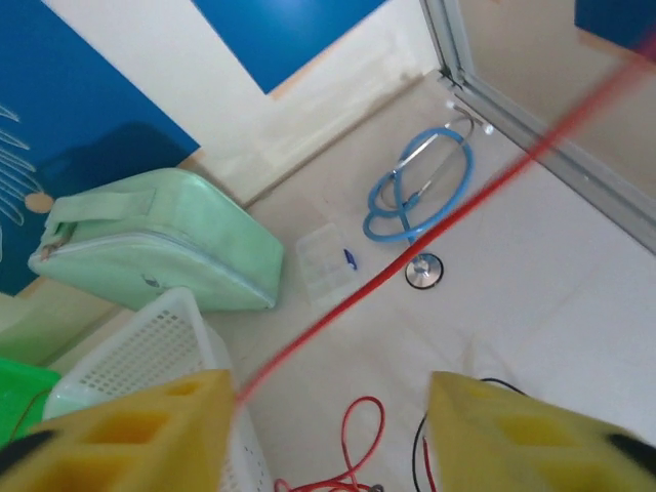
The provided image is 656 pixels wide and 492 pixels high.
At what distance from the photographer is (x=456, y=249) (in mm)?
472

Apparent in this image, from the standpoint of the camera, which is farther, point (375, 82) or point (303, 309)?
point (375, 82)

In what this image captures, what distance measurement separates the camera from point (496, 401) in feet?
0.247

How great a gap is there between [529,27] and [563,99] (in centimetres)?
9.2

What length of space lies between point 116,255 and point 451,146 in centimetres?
43.7

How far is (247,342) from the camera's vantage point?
1.814 feet

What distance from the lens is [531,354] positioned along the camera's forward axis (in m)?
0.384

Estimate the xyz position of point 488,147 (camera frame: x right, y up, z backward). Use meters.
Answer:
(0.208, 0.127, -0.515)

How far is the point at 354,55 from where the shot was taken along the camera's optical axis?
1.935 ft

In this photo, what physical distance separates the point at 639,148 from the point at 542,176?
9.1 centimetres

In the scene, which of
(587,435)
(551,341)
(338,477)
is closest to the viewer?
(587,435)

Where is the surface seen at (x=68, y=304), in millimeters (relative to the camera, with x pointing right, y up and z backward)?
(-466, -106, -722)

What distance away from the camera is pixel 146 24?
0.469m

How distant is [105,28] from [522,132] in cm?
52.1

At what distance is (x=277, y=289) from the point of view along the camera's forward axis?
0.549 metres

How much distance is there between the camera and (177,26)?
1.581 feet

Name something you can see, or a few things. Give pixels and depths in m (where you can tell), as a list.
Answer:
- taut red wire (451, 219)
- small clear box (326, 257)
- blue stethoscope (420, 196): 0.528 m

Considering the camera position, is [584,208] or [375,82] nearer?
[584,208]
